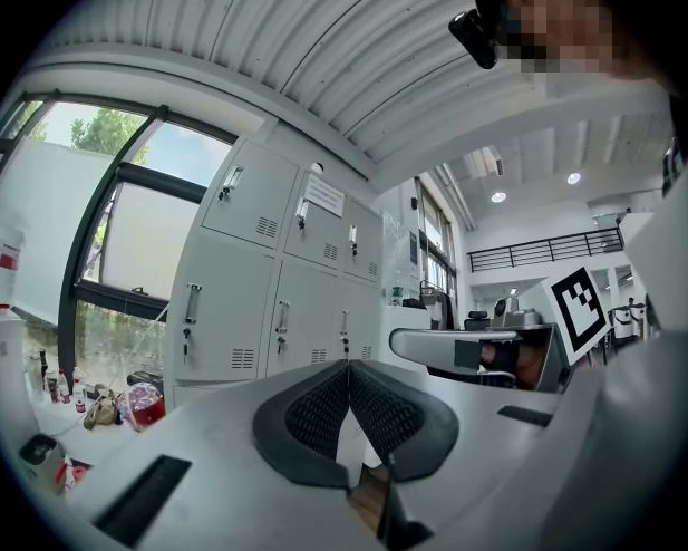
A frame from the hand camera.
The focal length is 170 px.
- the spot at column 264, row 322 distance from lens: 0.51 m
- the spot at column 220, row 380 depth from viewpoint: 0.38 m
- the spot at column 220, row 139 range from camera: 1.04 m
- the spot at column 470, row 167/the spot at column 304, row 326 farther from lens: The spot at column 470, row 167
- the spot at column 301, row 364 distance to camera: 0.57 m
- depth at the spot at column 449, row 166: 3.76 m
